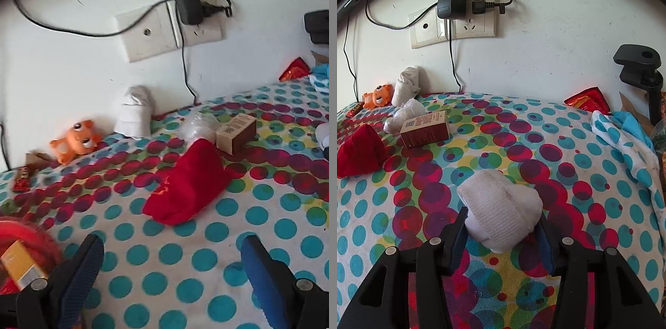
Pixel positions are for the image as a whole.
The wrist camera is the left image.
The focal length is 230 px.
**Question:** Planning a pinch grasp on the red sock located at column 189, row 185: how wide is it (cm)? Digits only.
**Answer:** 5.4

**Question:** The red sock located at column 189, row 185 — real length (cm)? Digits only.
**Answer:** 10.2

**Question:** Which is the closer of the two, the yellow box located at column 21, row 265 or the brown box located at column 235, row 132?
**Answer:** yellow box

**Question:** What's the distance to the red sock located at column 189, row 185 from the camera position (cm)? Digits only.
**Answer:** 22.4

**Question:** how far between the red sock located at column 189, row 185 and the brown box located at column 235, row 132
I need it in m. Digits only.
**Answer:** 0.118

